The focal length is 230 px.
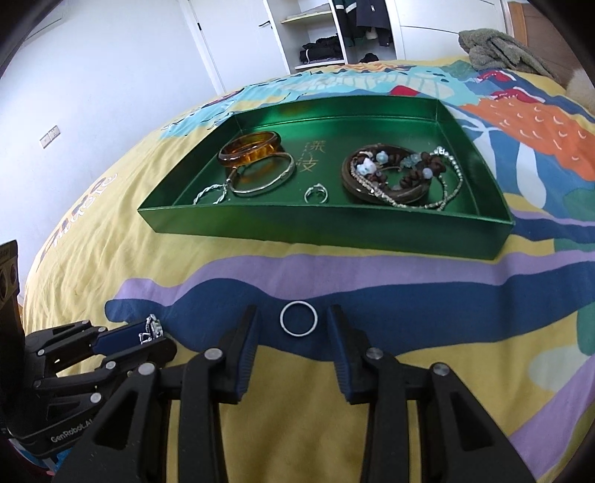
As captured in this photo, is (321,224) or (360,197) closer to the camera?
(321,224)

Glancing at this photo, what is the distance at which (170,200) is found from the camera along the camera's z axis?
0.225 metres

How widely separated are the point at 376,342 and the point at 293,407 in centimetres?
5.1

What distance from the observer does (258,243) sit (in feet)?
0.519

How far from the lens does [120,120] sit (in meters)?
1.200

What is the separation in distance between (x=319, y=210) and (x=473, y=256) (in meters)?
0.098

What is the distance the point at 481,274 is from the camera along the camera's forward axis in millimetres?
98

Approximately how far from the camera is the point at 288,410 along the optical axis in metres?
0.089

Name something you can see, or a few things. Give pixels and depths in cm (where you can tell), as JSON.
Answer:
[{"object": "bare strip", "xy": [327, 163], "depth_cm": 20.1}, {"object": "amber bangle", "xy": [249, 148]}, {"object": "shallow green metal tray", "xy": [334, 237], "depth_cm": 13.5}]

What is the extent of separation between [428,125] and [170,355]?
34.2 cm

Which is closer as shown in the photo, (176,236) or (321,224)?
(321,224)

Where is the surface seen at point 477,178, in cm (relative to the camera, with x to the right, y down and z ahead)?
(13.8, -5.4, 12.5)

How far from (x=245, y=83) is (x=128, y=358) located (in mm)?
2502

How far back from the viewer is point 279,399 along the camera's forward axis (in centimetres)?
9.4

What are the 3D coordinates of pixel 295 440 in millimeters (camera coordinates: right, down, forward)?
(0, 88, 78)

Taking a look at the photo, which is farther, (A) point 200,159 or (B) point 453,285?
(A) point 200,159

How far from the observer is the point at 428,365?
0.273 feet

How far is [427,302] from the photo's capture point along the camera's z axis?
102mm
